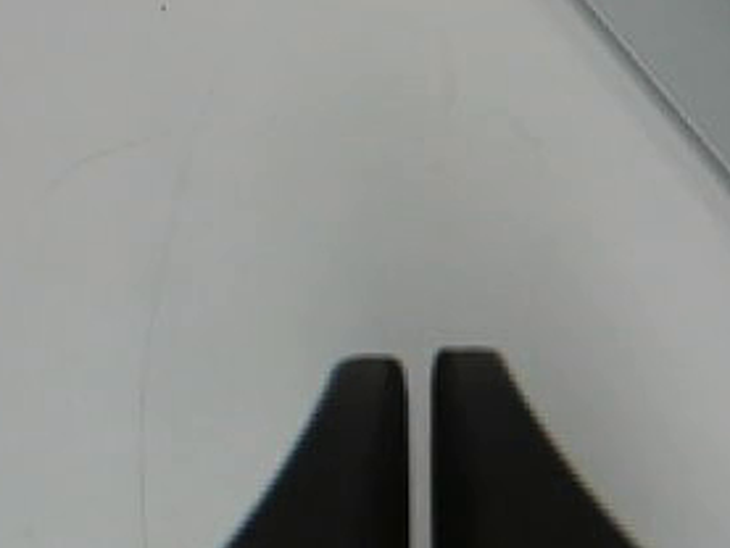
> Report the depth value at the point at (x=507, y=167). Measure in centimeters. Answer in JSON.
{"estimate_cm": 38.5}
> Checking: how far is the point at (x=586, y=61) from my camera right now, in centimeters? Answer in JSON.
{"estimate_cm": 40.0}
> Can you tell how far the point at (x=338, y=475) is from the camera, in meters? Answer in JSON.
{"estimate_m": 0.097}
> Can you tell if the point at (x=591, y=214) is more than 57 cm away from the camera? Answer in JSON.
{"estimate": false}
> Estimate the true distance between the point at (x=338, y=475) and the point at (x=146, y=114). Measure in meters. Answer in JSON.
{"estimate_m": 0.312}
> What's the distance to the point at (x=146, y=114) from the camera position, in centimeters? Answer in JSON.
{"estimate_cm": 39.5}
